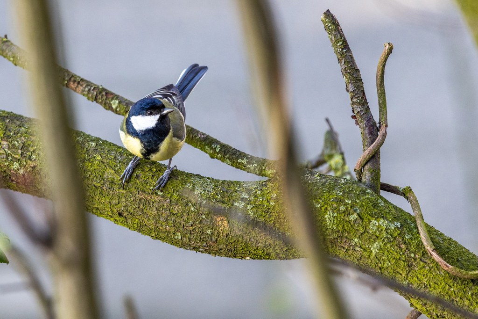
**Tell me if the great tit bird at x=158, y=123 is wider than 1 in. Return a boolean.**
True

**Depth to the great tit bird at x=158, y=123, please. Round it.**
23 in.

